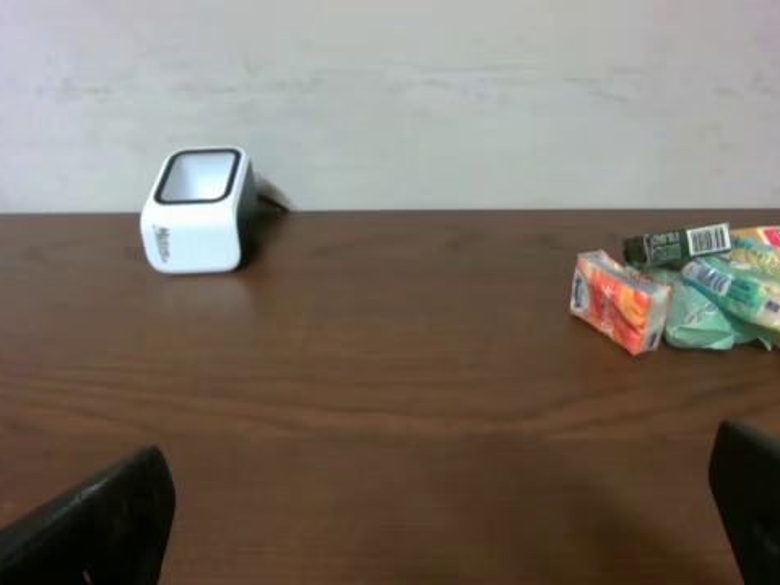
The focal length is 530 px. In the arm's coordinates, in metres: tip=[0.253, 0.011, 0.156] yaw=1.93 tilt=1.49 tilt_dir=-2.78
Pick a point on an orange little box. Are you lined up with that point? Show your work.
Orange little box: pixel (618, 299)
Going straight down, the gripper lands: below the image
Error right in the image ≈ 0.129 m
Error up in the image ≈ 0.254 m
Image right, in the arm's axes = (cos(yaw), sin(yaw)) = (cos(1.93), sin(1.93)) = (-0.352, 0.936)
Image up, in the arm's axes = (-sin(yaw), cos(yaw)) = (-0.936, -0.352)
Move = error right × image right + error up × image up = 0.129 × (-0.352, 0.936) + 0.254 × (-0.936, -0.352) = (-0.283, 0.031) m
Target = tip + move = (0.253, 0.011) + (-0.283, 0.031) = (-0.030, 0.042) m
Length of the move = √((-0.283)² + 0.031²) = 0.285 m
Lined up (within 0.02 m)? 0.285 ≥ 0.02, so no
